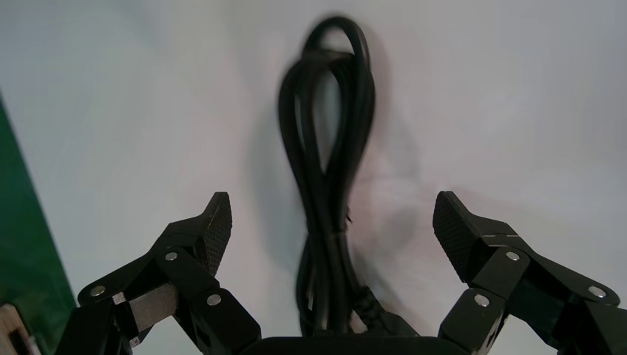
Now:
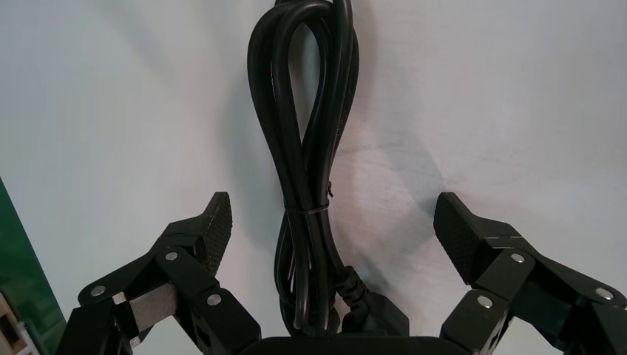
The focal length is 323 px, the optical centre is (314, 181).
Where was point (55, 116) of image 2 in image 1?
[92, 141]
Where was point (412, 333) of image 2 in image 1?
hidden
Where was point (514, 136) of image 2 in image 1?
[518, 166]
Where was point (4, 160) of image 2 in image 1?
[41, 180]
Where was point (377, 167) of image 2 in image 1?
[391, 193]
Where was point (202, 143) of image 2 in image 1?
[229, 168]
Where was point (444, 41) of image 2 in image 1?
[452, 82]
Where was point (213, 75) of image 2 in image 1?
[241, 107]
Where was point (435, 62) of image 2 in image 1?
[444, 100]
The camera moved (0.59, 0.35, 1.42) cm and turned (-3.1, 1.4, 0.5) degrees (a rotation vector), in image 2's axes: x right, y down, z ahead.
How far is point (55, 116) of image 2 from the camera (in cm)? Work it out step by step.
Match in image 1: (92, 141)
Lens distortion: small
Without the rotation = (92, 141) rotated by (3.1, -1.4, -0.5) degrees = (78, 124)
Disparity in x = 78 - 55 = 23 px
Pixels from centre = 78 - 314 = -236 px
Depth = (focal length × move right - pixels from centre × move ahead) / disparity = (323 × 0.59 - (-236) × 1.42) / 23 = (190.57 - (-335.12)) / 23 = 525.69 / 23 = 22.9 cm
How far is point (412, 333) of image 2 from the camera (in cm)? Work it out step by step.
Match in image 1: hidden, so can't triangulate
Depth ≈ 19.1 cm
